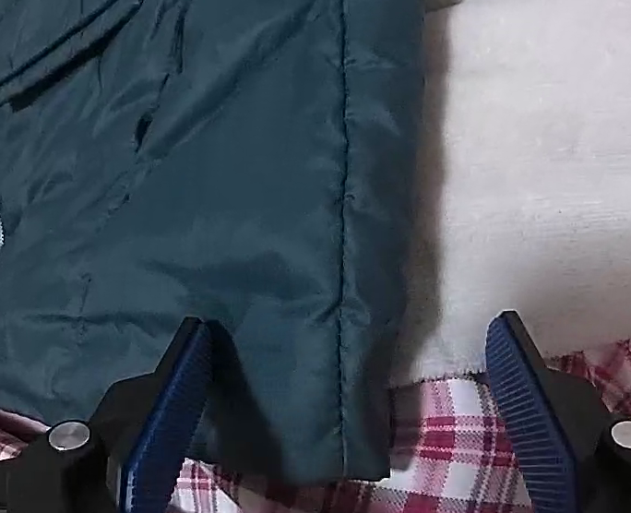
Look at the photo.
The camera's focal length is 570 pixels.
Relative to the camera, the jacket at (x=136, y=33) sits at a depth of 0.20 m.
Along the camera's viewing axis, point (x=594, y=131) is 0.13 m out.
The depth of point (x=226, y=495) is 0.13 m.
The distance between the lens and point (x=131, y=317) is 0.15 m.
